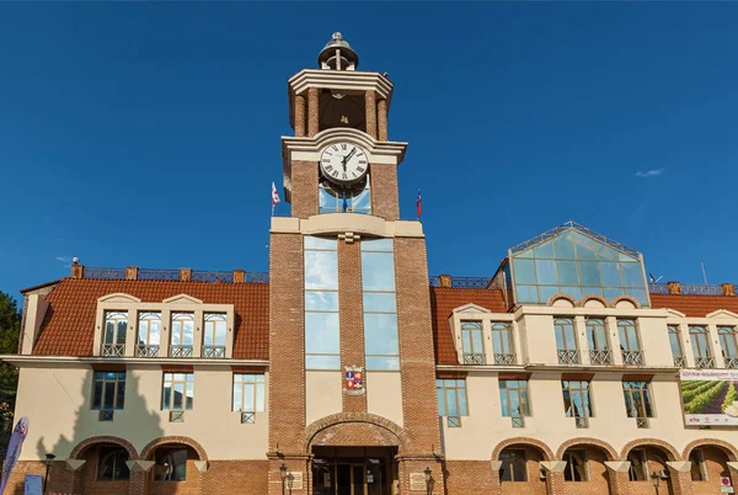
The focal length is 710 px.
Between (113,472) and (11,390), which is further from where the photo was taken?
(11,390)

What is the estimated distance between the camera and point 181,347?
30.3 m

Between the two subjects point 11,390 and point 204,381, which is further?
point 11,390

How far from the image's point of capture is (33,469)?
1080 inches

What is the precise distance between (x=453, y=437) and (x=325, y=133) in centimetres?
1450

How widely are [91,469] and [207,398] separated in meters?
5.34

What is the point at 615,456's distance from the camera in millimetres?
30766

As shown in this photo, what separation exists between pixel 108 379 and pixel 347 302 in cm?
1036

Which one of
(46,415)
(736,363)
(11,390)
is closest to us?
(46,415)

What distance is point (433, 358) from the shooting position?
2995 centimetres

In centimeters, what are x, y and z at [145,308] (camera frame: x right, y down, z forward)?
(-958, 261, 3053)

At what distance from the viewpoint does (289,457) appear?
89.7 ft

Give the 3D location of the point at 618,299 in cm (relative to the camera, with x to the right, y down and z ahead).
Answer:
(1160, 244, 3312)

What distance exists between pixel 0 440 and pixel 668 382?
121ft

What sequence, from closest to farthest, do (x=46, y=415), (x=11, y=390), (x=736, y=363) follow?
(x=46, y=415) → (x=736, y=363) → (x=11, y=390)

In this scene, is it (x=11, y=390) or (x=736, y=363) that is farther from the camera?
(x=11, y=390)

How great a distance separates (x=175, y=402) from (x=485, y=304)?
15.0m

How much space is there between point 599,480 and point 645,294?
8.84 meters

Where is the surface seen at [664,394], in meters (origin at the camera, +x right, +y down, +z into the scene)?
(13.40, 6.66, 32.22)

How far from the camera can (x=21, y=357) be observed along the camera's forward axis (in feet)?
93.8

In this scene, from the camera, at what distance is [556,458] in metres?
30.5

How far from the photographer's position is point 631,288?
1325 inches

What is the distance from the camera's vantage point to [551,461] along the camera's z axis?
3045 centimetres
